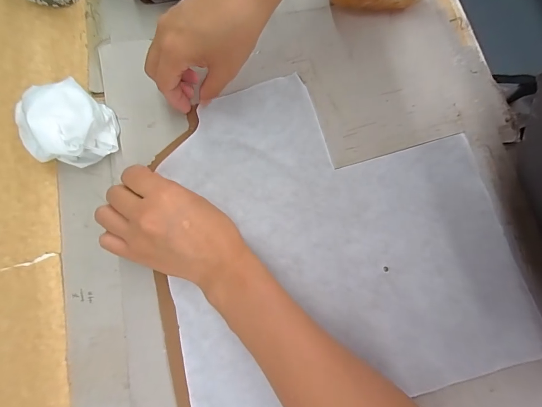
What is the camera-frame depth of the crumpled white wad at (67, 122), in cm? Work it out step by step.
Opposite edges: (15, 122), (118, 123)
True span across the line of sight ≈ 9.7 cm
Apparent span = √((118 - 15)² + (123 - 122)²) = 103 px
Focal length ≈ 320 px
Distance = focal length × true span / apparent span = 320 × 9.7 / 103 = 30.1 cm
